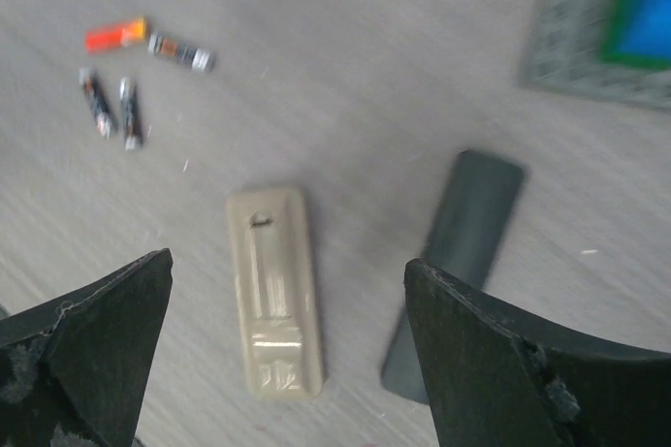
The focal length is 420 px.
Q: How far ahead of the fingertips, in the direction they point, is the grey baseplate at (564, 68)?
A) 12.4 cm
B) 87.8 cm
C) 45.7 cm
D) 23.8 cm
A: A
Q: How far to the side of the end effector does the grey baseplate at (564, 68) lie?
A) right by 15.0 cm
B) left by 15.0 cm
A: A
